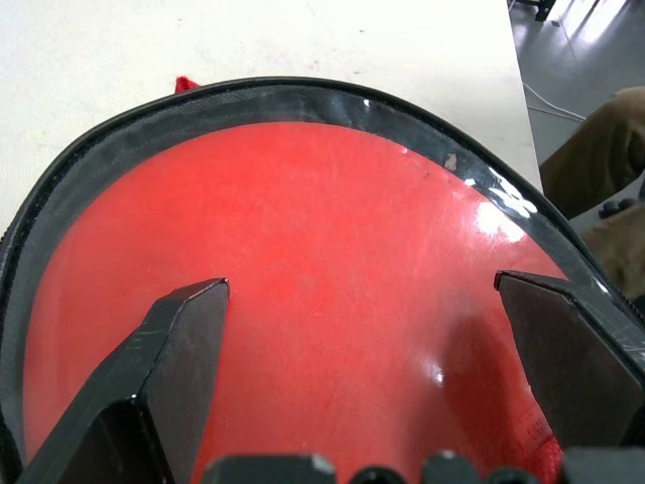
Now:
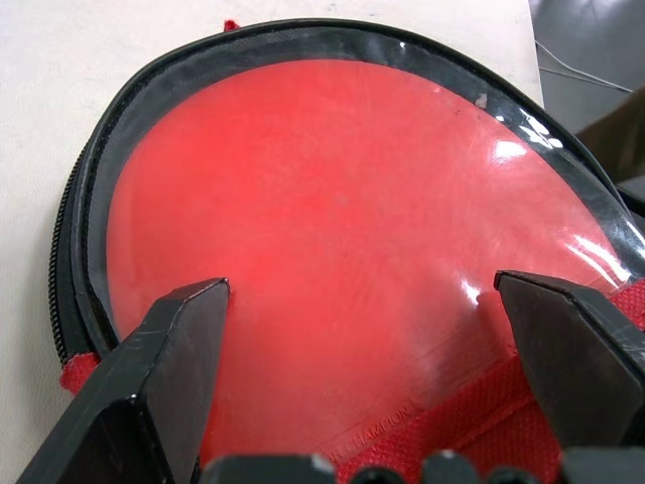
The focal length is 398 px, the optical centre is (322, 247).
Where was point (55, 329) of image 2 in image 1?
out of view
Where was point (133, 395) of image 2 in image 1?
on the gripper
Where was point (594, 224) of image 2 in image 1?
hidden
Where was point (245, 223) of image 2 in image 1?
hidden
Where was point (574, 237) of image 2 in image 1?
hidden
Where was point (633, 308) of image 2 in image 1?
hidden
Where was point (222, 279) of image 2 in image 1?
on the gripper
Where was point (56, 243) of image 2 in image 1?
out of view
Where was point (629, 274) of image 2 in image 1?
hidden
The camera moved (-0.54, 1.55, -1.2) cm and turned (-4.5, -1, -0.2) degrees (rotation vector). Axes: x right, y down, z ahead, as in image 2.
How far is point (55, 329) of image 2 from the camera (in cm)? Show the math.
Same point in image 1: out of view, so can't triangulate
Estimated depth ~ 9.1 cm
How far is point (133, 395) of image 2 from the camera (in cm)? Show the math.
Same point in image 1: it moves with the camera, so can't triangulate
Estimated depth ~ 5.7 cm
